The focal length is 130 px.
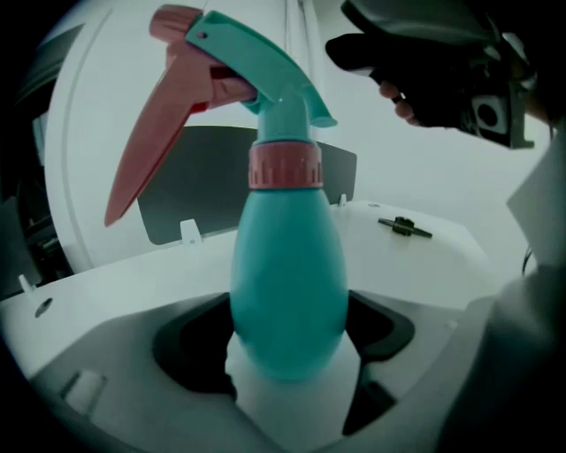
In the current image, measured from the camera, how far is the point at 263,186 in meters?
0.073

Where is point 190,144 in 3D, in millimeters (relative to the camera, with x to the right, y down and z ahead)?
(-188, -162, 210)

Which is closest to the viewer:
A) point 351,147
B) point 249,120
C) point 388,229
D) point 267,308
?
point 267,308

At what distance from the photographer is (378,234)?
303 millimetres

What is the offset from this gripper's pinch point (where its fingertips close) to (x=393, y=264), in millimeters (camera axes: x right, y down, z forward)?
(187, 16, 85)

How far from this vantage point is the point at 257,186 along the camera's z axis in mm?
75

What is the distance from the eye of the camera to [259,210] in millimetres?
72

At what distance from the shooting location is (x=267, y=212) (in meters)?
0.069

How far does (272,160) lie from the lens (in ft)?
0.227

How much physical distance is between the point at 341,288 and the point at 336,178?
1.739 feet

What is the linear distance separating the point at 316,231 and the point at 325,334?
66mm

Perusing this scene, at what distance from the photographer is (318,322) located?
2.55 inches

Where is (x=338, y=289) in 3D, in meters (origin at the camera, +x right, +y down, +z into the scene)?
(0.032, 0.038, 0.071)

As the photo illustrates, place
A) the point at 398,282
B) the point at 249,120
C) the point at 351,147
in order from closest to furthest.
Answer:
the point at 398,282
the point at 249,120
the point at 351,147

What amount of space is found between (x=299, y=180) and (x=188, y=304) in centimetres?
9.8

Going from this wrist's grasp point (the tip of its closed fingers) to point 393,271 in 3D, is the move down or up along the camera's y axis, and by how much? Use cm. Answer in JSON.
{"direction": "down", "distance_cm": 2.3}

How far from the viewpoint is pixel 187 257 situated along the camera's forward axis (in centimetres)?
22.4

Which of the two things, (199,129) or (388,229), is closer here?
(199,129)

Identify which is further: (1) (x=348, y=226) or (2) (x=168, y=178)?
(1) (x=348, y=226)

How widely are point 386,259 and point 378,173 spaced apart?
2.128 feet

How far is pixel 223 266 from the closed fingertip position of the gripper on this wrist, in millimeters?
149

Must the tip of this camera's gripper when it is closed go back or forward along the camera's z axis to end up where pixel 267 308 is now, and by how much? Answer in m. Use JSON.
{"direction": "back", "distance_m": 0.045}

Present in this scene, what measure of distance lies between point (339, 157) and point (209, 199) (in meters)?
0.494

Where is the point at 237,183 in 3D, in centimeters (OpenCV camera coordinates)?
(-11.2, -10.0, 29.9)

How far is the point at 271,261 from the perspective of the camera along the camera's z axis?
65 millimetres

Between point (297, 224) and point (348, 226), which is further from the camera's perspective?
point (348, 226)

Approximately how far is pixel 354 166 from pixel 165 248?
76.4 centimetres
